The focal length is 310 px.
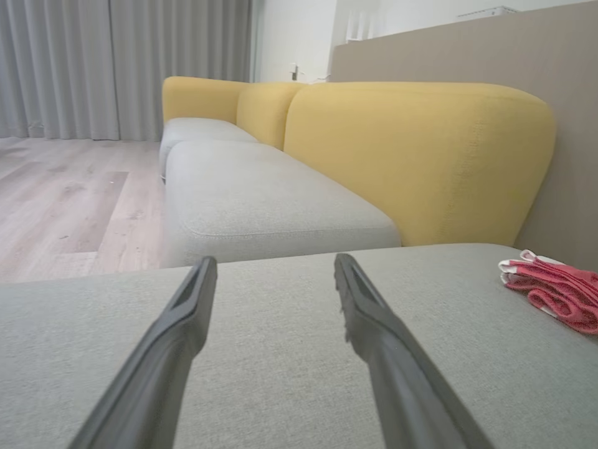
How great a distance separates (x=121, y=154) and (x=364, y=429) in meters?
3.015

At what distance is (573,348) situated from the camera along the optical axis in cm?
34.9

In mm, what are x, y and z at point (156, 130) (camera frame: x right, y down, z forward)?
(-1615, -1064, 3346)

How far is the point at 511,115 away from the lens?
0.697 m

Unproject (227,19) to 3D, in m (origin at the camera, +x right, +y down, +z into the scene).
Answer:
(-0.770, -2.198, 3.243)

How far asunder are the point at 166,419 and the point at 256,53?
363.9 cm

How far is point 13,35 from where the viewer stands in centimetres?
255.4

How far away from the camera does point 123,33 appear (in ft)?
9.559

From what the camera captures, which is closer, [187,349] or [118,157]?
[187,349]

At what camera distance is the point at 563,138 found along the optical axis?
0.788 metres

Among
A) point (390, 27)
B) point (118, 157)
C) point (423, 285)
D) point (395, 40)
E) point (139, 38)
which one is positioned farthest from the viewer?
point (139, 38)

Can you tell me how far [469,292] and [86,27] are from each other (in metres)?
3.824

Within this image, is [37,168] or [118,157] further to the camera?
[118,157]

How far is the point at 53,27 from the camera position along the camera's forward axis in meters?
2.655

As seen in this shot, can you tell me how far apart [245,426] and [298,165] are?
106.3 centimetres

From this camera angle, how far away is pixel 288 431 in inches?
8.36

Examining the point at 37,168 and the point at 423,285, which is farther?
the point at 37,168

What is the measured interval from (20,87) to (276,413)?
3993 millimetres

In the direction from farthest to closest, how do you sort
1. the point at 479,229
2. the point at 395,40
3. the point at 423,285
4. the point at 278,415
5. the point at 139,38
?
1. the point at 139,38
2. the point at 395,40
3. the point at 479,229
4. the point at 423,285
5. the point at 278,415

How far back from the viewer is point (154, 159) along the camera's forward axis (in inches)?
100.29

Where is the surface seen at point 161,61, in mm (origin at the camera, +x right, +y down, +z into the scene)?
(-1450, -1726, 3138)

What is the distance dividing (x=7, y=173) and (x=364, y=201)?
2292mm

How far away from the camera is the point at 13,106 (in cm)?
273.4
